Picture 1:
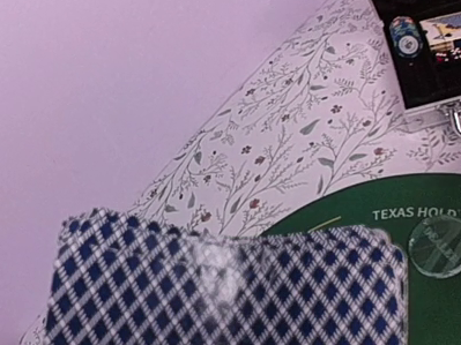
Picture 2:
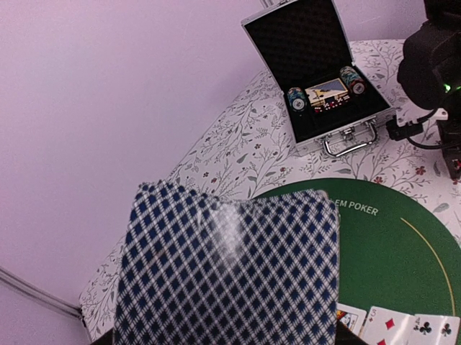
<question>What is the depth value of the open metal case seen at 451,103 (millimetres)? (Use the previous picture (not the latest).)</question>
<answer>approx. 373 mm</answer>
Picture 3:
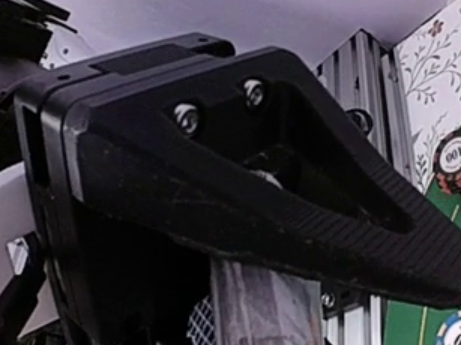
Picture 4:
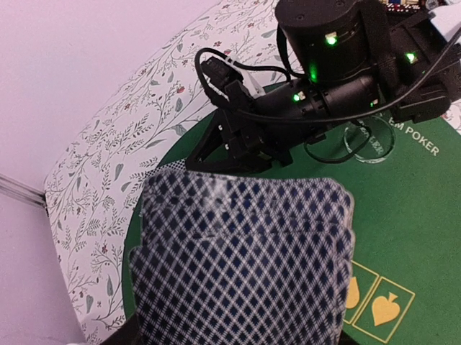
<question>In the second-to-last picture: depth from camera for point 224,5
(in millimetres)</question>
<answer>approx. 555 mm</answer>
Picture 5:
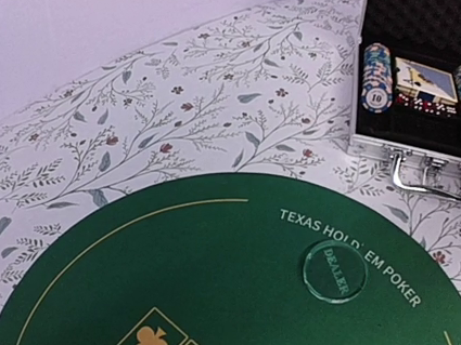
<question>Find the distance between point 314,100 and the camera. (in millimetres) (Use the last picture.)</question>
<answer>approx. 471 mm</answer>
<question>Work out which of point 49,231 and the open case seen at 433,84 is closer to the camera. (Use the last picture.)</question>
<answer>point 49,231</answer>
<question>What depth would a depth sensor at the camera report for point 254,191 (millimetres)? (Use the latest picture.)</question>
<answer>approx. 385 mm</answer>
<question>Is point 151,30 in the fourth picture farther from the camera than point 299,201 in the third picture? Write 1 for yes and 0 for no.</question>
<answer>1</answer>
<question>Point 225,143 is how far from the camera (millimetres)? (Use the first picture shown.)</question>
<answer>approx. 609 mm</answer>
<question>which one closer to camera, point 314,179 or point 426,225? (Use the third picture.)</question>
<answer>point 426,225</answer>
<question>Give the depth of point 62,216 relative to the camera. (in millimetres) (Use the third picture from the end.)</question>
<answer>approx. 110 mm</answer>
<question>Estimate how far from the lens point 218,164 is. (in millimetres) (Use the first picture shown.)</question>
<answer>approx. 585 mm</answer>
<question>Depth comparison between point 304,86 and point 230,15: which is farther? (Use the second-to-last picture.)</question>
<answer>point 230,15</answer>
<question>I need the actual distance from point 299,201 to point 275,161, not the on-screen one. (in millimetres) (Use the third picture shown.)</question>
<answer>approx. 32 mm</answer>
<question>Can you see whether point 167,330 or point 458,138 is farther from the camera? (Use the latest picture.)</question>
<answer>point 458,138</answer>
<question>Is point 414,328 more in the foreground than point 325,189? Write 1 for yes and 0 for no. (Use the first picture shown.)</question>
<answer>1</answer>
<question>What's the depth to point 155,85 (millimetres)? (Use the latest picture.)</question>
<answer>approx. 510 mm</answer>
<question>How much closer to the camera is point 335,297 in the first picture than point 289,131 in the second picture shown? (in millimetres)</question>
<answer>469 mm</answer>
